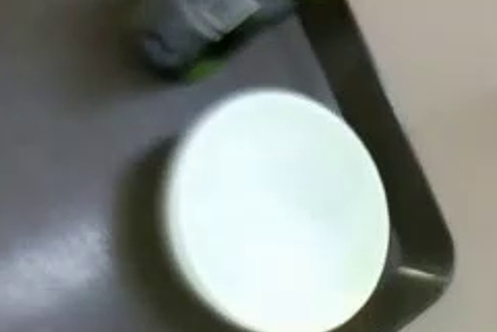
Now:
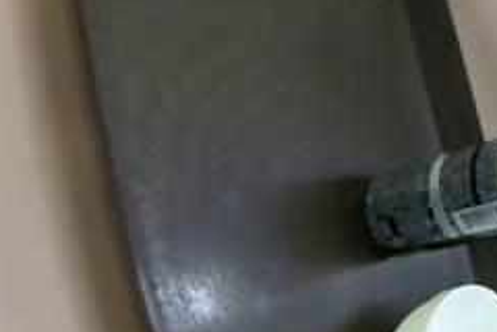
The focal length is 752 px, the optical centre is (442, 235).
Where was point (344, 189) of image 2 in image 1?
[111, 14]
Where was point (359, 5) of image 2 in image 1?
out of view
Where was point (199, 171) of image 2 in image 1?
out of view
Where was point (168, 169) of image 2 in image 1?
out of view
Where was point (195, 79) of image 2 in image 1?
out of view
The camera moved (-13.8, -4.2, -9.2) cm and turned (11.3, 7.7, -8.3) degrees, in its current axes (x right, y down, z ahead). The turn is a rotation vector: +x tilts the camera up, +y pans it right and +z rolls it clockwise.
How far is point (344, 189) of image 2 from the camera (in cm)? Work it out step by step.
Match in image 1: (111, 14)
Lens distortion: too large to triangulate
Depth ~ 42.9 cm
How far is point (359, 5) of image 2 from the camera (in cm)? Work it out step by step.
Match in image 1: out of view, so can't triangulate
Depth ~ 47.0 cm
